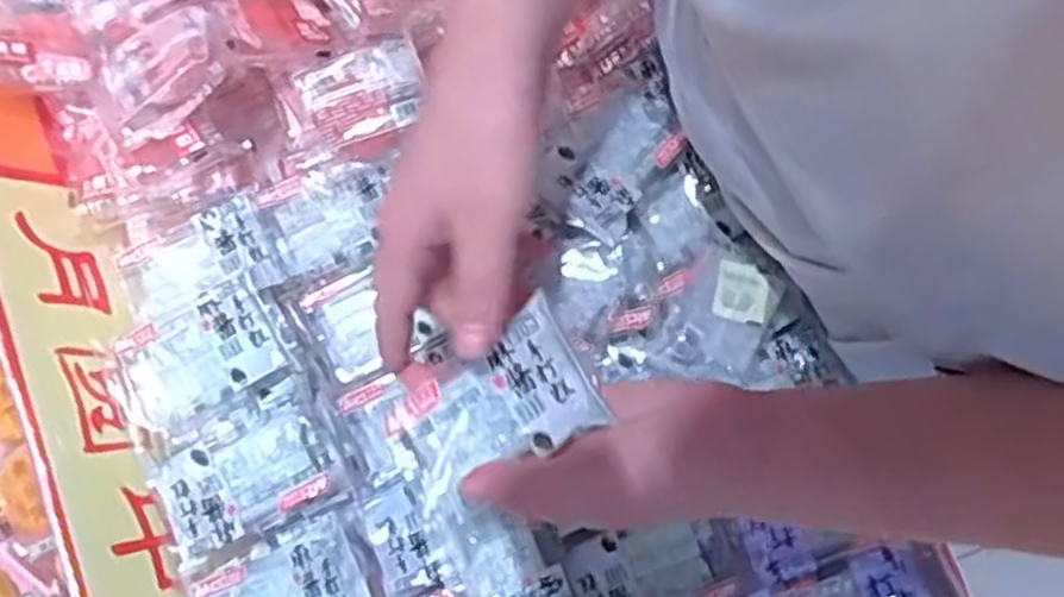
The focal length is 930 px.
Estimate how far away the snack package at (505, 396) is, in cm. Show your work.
Edges: (402, 416), (573, 348)
Physical size: about 8.3 cm
Apparent size = sqrt((573 - 402)^2 + (416 - 348)^2) = 184 px
Distance = focal length * physical size / apparent size = 930 * 8.3 / 184 = 42.0 cm
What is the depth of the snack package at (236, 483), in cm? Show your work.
Edges: (165, 508), (326, 438)
Physical size: about 9.9 cm
Apparent size = sqrt((326 - 165)^2 + (508 - 438)^2) = 176 px
Distance = focal length * physical size / apparent size = 930 * 9.9 / 176 = 52.3 cm
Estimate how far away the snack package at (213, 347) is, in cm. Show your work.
Edges: (128, 393), (285, 343)
Physical size: about 9.5 cm
Apparent size = sqrt((285 - 128)^2 + (393 - 343)^2) = 165 px
Distance = focal length * physical size / apparent size = 930 * 9.5 / 165 = 53.5 cm
